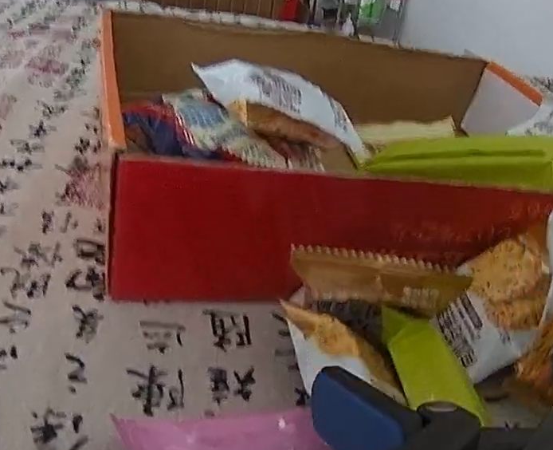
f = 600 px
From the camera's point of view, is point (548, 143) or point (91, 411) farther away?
point (548, 143)
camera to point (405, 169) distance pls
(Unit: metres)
0.327 m
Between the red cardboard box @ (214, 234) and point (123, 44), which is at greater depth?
point (123, 44)
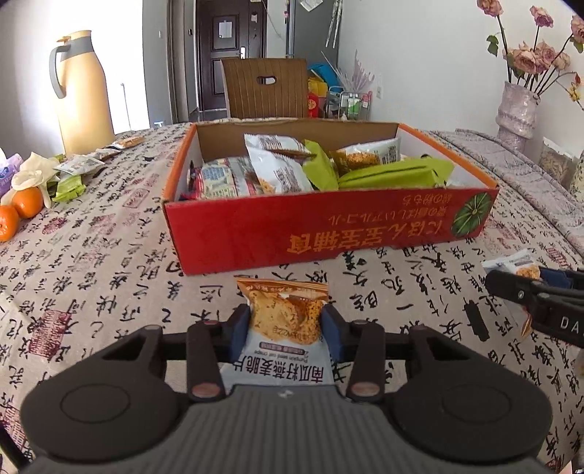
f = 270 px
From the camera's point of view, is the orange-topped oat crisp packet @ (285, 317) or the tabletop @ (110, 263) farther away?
the tabletop
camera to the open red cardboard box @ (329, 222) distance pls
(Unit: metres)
0.201 m
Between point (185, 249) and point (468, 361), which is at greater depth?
point (185, 249)
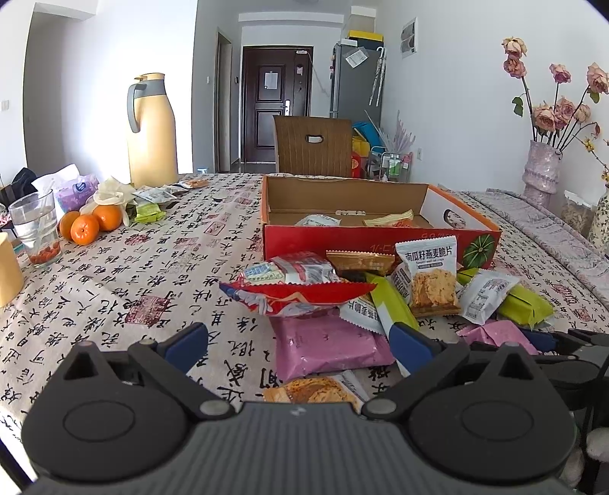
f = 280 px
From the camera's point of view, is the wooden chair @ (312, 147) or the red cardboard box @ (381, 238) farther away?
the wooden chair
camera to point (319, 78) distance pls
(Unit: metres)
4.005 m
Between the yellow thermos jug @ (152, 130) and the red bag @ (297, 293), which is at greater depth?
the yellow thermos jug
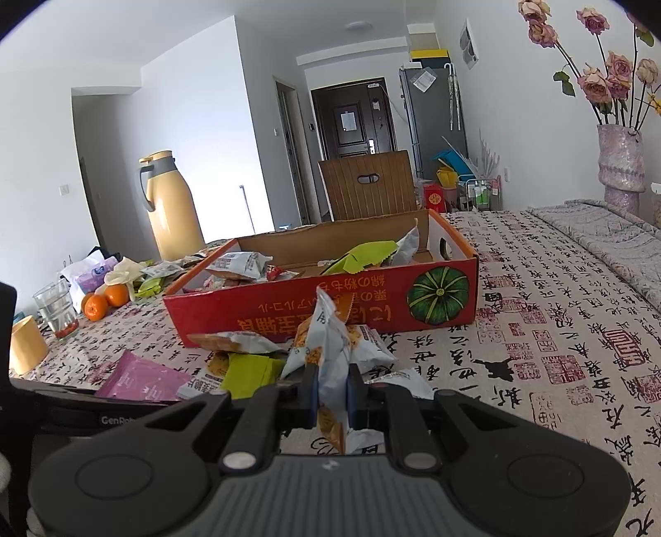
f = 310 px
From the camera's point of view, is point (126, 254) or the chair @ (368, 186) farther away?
point (126, 254)
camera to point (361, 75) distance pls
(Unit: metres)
3.727 m
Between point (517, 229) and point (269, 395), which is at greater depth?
point (517, 229)
